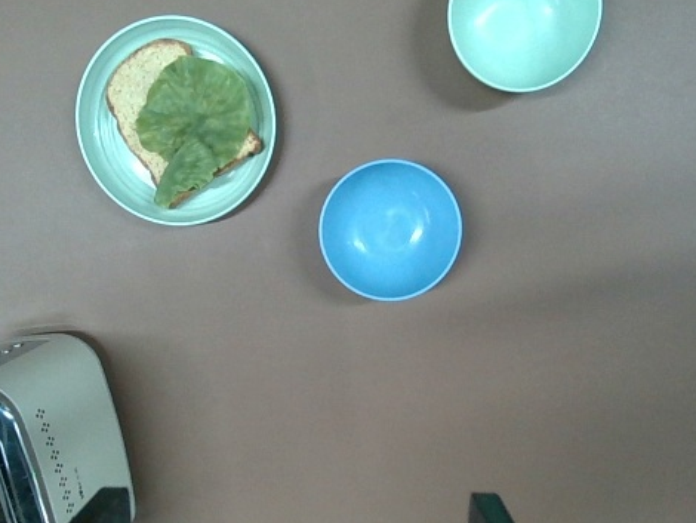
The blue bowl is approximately 14.0 cm in width.
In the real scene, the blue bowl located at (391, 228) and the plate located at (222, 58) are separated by 23.5 cm, point to point.
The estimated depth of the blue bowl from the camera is 58.7 cm.
